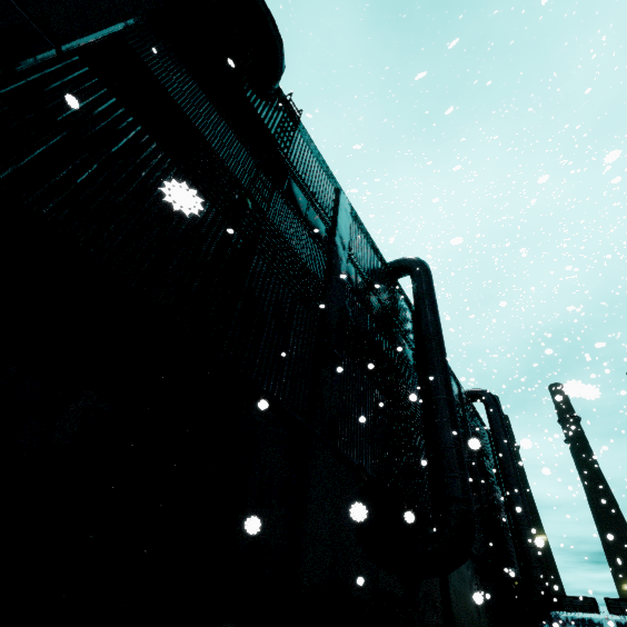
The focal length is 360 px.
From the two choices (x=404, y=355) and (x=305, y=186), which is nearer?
(x=305, y=186)

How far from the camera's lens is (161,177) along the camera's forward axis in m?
6.15

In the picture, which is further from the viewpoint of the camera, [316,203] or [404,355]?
[404,355]

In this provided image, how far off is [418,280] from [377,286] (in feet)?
19.4

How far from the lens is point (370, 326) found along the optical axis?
1285 centimetres

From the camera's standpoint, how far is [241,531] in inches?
213

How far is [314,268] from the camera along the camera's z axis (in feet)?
33.7

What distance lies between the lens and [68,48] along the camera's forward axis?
5.08 metres

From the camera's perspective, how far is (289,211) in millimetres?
10008

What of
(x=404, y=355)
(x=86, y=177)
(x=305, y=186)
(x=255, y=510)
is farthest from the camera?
(x=404, y=355)

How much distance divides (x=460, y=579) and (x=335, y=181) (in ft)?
50.4

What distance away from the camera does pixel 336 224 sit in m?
12.4

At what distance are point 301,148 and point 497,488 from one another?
25.3m

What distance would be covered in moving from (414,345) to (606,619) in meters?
64.4

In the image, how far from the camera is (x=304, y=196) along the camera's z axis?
11.5 metres

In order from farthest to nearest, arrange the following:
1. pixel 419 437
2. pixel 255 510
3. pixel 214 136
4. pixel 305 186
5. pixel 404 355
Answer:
pixel 404 355 → pixel 419 437 → pixel 305 186 → pixel 214 136 → pixel 255 510

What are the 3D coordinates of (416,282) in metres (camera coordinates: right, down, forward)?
(4.66, -1.40, 15.84)

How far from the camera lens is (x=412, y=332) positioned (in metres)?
17.8

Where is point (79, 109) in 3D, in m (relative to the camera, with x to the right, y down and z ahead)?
(-3.38, -2.97, 5.15)

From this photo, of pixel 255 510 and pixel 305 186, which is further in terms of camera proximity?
pixel 305 186

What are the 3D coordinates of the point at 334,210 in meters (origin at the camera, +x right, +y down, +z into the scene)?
(0.80, -3.82, 13.02)

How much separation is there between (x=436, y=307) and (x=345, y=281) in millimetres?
5351

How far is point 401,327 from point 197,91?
12167 mm
